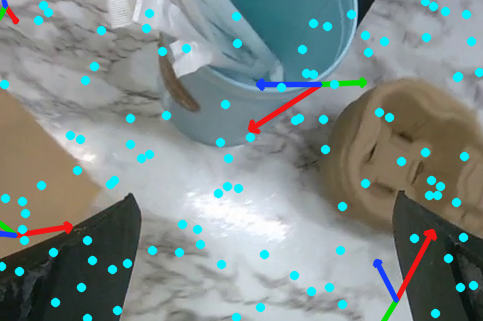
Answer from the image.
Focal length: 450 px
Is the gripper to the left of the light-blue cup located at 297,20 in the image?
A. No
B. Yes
B

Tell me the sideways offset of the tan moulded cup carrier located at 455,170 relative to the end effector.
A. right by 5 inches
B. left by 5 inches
A

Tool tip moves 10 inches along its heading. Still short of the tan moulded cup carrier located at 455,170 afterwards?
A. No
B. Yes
A

